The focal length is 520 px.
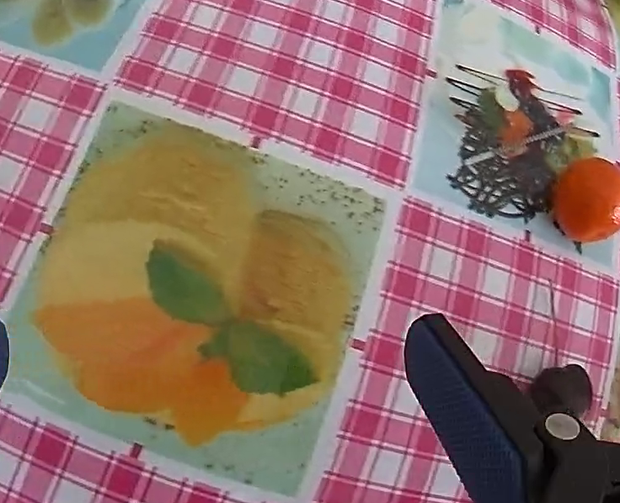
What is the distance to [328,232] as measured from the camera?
0.629 feet

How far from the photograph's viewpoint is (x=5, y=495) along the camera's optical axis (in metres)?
0.139

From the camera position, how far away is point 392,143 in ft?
0.684

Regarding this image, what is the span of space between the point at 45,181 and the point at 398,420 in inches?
6.15

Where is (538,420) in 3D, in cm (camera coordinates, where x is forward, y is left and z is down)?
(8.3, -4.2, 3.1)

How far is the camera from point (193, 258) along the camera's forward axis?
177 mm

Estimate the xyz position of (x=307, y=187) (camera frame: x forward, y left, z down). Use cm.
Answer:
(19.4, 0.1, -2.4)

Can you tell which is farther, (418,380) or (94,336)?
(94,336)

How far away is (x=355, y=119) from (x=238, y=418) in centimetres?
12.4

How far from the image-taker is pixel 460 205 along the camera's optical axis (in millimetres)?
209

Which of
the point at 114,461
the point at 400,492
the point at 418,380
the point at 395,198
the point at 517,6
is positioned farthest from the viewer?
the point at 517,6

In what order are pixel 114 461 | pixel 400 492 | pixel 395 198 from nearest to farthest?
pixel 114 461
pixel 400 492
pixel 395 198

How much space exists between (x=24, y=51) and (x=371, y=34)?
154mm

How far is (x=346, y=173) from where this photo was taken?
20.0 cm

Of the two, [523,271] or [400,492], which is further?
[523,271]

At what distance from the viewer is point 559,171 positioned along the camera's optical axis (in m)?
0.229

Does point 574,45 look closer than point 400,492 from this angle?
No

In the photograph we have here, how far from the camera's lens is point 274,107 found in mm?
199

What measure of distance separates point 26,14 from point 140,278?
0.427ft

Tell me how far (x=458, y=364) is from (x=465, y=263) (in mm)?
110

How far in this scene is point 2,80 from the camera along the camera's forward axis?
17.3 cm

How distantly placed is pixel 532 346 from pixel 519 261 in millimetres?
37

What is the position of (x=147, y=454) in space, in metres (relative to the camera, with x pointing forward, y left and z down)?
(0.157, 0.050, 0.069)
